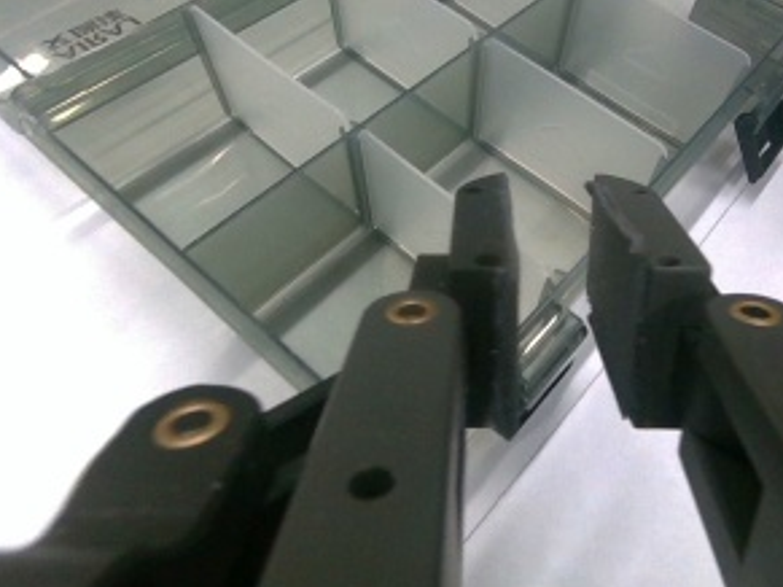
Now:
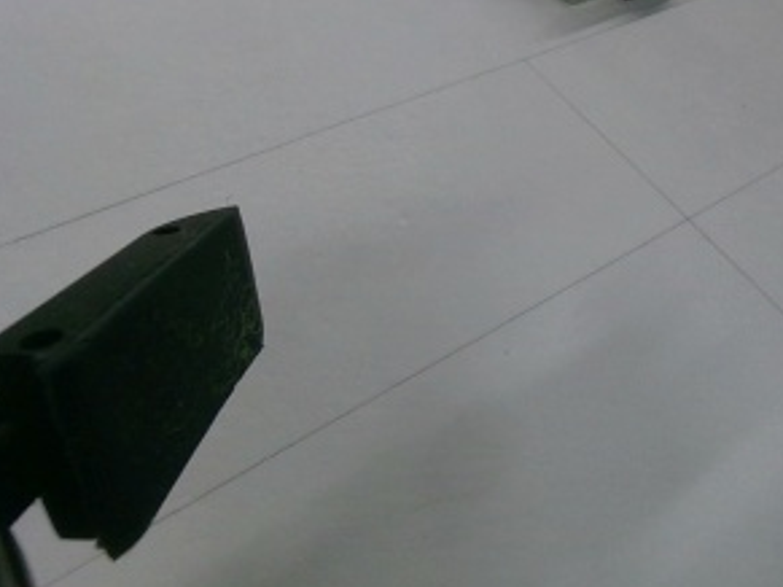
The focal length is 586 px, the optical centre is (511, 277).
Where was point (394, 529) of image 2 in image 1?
out of view
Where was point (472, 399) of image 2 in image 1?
out of view
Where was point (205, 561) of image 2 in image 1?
out of view
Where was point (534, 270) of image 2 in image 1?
out of view
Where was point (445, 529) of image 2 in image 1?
out of view
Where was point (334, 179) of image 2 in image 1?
out of view
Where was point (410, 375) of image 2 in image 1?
out of view
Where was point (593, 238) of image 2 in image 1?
out of view
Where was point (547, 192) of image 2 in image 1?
out of view
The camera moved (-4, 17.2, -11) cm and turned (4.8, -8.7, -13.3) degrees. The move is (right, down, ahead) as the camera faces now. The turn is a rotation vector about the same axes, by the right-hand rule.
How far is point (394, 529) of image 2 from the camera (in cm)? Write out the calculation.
Match in image 1: out of view, so can't triangulate
Estimated depth ≈ 13.1 cm
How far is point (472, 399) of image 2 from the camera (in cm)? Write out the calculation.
Match in image 1: out of view, so can't triangulate
Estimated depth ≈ 15.0 cm
